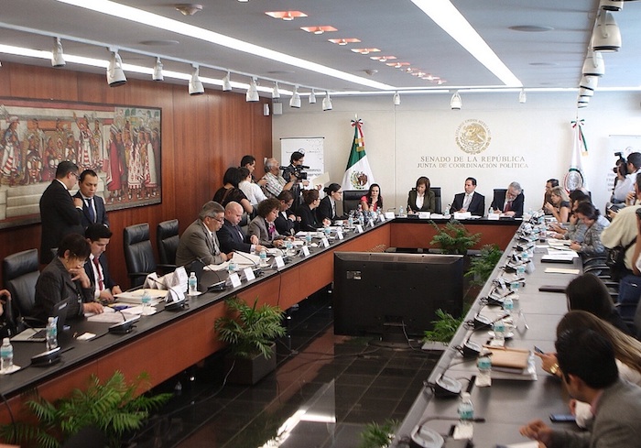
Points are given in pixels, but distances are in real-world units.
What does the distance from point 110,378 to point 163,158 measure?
257 inches

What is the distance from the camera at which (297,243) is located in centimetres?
804

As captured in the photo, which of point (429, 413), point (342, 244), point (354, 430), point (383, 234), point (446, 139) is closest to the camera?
point (429, 413)

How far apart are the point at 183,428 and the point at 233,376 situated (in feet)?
2.83

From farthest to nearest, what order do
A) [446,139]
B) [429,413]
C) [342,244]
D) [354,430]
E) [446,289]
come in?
[446,139] > [342,244] > [446,289] > [354,430] > [429,413]

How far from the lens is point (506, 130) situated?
13508mm

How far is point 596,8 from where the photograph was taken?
490cm

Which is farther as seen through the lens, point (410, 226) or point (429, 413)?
point (410, 226)

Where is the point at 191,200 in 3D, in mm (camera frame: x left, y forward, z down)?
(1840, 10922, -340)

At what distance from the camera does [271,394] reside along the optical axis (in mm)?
5387

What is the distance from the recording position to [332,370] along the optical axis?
6023mm

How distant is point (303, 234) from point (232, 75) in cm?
222

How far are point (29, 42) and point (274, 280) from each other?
9.29 feet

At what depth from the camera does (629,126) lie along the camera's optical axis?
42.6 feet

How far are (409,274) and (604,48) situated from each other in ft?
7.16

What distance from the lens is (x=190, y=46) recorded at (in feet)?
22.0

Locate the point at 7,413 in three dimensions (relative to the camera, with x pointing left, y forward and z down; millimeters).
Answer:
(1312, 3203, 795)

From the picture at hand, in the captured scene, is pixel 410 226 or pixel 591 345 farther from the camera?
pixel 410 226

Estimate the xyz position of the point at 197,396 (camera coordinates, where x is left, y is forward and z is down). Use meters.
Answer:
(0.86, 5.34, 1.20)

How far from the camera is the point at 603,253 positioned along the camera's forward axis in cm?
711

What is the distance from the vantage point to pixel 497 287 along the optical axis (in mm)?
5508

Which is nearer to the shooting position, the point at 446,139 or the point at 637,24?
the point at 637,24

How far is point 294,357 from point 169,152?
4.81 m
